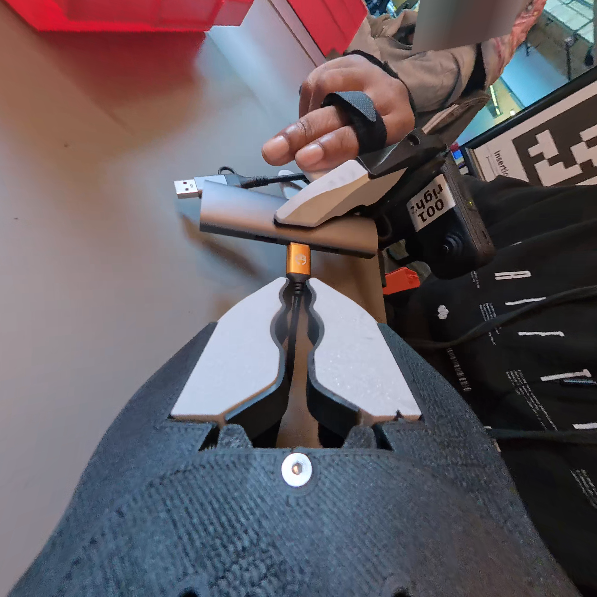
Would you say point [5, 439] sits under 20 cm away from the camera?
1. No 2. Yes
2
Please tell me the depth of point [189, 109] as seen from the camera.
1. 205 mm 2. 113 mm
1
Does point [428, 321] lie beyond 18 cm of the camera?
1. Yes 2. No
1
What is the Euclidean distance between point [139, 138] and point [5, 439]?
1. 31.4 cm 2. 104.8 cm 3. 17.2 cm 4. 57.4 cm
3
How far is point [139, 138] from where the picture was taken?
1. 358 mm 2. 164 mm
2
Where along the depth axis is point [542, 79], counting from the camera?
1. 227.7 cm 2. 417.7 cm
2
